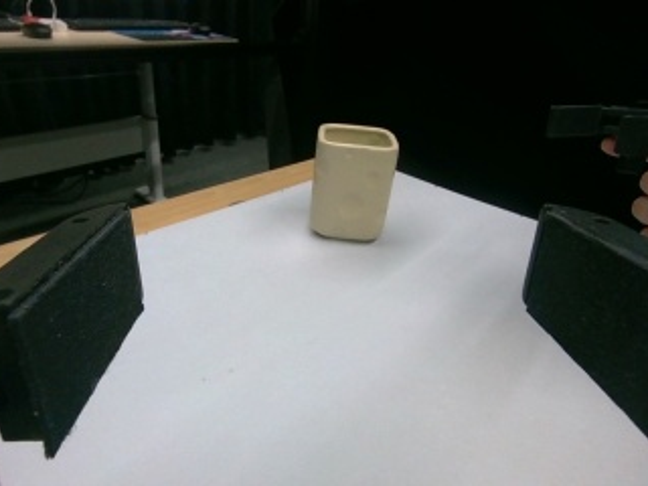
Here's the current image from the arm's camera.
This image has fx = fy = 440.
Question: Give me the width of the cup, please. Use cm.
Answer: Just about 8.0 centimeters.

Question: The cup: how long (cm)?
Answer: 13.1 centimeters or so.

